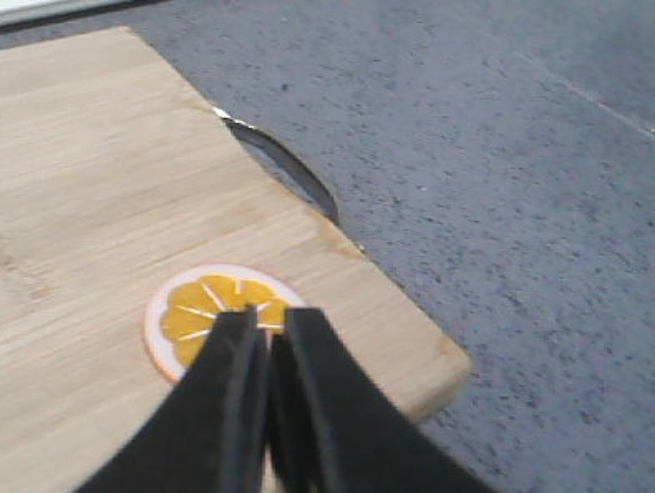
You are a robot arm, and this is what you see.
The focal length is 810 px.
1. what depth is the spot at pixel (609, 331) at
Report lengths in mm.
336 mm or so.
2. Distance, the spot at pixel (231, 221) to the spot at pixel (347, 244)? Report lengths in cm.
It comes to 4.6 cm.
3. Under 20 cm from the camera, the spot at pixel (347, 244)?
no
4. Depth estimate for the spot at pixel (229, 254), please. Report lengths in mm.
That's 300 mm.
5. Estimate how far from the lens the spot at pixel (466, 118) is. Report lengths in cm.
Roughly 42.8 cm from the viewpoint.
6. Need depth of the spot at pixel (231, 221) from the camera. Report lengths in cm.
It's 31.3 cm away.
